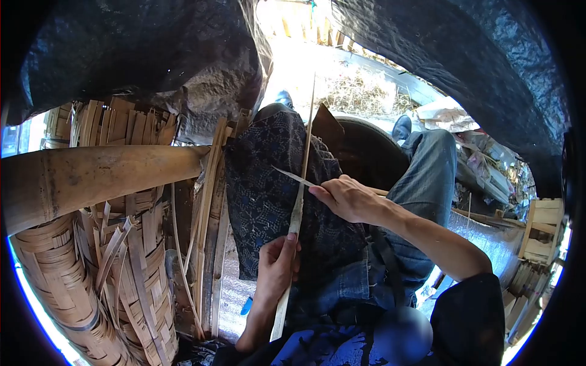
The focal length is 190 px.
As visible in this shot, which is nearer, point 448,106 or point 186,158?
point 186,158

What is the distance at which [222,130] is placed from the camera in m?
0.425

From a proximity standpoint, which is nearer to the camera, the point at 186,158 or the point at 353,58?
the point at 186,158

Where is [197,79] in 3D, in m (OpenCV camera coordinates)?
(-0.313, -0.325, 0.519)

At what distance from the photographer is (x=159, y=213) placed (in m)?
0.410

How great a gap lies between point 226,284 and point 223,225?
0.214m

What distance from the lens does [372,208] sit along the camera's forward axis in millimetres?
278

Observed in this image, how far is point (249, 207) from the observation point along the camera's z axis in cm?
34.0

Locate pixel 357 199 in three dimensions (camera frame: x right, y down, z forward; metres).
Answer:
(0.113, 0.040, 0.295)

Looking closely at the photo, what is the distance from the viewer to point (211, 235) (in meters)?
0.473

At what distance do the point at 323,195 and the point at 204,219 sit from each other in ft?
1.105

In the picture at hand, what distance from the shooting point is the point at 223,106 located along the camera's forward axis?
613 mm

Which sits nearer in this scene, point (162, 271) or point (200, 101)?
point (162, 271)

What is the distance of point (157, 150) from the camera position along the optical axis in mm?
268

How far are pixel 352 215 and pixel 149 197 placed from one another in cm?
41.9

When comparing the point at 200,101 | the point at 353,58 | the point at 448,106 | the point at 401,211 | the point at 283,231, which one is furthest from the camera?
the point at 353,58

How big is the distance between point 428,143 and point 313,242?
384 millimetres

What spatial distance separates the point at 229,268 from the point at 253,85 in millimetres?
556

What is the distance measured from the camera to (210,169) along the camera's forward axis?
44.2 centimetres

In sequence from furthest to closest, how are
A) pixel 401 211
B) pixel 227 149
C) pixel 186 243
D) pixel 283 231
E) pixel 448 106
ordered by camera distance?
pixel 448 106 → pixel 186 243 → pixel 227 149 → pixel 283 231 → pixel 401 211

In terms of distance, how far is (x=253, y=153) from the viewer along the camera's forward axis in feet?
1.164

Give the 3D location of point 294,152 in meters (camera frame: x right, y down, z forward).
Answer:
(0.010, -0.044, 0.359)

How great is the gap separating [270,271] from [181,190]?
0.421 meters
